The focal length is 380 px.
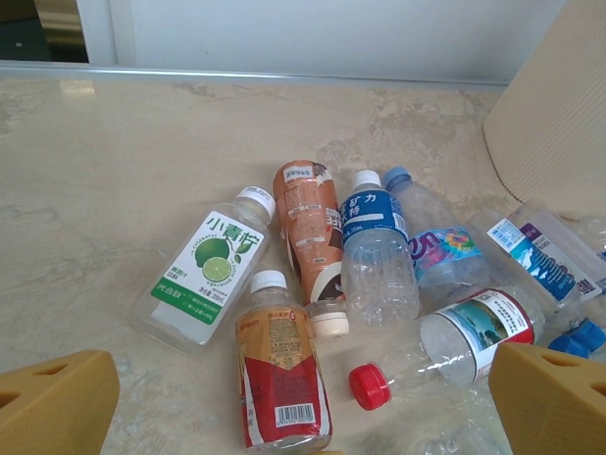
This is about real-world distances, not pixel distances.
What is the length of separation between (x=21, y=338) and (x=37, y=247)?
0.262 feet

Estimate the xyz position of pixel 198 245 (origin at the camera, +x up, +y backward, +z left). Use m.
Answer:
(-0.015, -0.314, 0.086)

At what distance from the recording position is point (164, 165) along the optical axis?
1.328 ft

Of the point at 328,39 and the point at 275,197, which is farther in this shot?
the point at 328,39

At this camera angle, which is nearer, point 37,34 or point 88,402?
point 88,402

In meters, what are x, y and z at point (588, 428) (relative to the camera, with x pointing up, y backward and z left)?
(-0.033, -0.065, -0.048)

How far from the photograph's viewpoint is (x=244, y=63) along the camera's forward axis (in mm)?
613

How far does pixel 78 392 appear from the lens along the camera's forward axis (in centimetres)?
7.9

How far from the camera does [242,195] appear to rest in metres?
0.358

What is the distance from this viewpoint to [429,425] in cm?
31.6

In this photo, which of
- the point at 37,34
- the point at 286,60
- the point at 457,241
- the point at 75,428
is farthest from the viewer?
the point at 286,60

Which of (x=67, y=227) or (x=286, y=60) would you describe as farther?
(x=286, y=60)

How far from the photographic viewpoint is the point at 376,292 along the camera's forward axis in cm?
31.7

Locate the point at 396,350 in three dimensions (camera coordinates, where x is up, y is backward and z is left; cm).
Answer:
(-10.1, -31.4, -7.7)

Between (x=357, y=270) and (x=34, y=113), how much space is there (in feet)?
1.245

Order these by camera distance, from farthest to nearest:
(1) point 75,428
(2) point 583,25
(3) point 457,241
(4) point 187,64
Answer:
1. (4) point 187,64
2. (2) point 583,25
3. (3) point 457,241
4. (1) point 75,428

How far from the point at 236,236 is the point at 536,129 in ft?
1.306

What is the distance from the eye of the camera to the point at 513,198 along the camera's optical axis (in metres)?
0.519

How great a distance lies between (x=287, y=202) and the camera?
35.3 cm

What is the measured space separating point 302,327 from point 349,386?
0.079 metres

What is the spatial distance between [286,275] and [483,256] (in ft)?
0.642

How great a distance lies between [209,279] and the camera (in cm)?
29.9

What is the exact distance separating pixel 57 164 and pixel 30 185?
34mm
